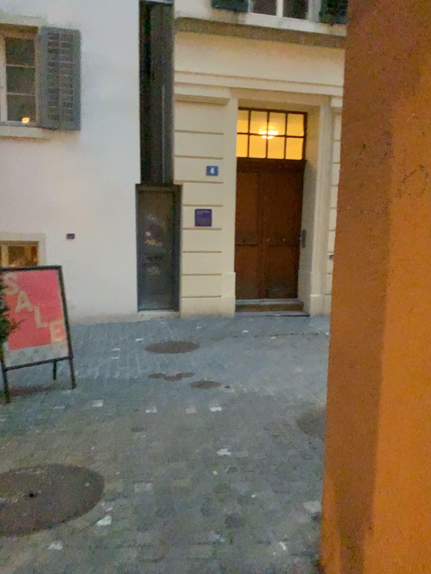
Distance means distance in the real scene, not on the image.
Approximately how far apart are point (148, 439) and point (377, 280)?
88.3 inches

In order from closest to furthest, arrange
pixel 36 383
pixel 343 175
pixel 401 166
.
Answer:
pixel 401 166, pixel 343 175, pixel 36 383

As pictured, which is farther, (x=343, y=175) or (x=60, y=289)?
(x=60, y=289)

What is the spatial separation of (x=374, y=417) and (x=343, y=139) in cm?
91

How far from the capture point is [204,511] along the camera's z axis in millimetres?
2285

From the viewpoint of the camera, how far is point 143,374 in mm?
4684

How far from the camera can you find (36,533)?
2.11 metres

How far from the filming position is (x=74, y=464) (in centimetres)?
279

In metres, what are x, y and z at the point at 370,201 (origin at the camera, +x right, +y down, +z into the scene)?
(0.47, -0.24, 1.44)

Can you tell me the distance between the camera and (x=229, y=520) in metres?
2.21

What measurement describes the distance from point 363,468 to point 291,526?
2.98 feet

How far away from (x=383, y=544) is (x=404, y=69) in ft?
4.17

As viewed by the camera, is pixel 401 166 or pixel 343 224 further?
pixel 343 224

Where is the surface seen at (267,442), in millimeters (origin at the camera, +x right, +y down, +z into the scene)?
(341, 1046, 3088)

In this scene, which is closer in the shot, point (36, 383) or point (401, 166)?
point (401, 166)

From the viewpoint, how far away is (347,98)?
1.61 meters

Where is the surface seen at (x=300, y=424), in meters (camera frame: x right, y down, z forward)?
(0.61, 1.02, 3.38)

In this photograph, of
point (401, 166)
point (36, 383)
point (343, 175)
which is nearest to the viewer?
point (401, 166)

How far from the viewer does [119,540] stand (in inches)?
81.1

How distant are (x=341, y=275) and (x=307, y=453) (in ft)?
5.52

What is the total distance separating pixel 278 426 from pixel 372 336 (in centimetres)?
213

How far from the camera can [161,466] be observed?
275 cm

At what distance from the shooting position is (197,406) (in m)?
3.77
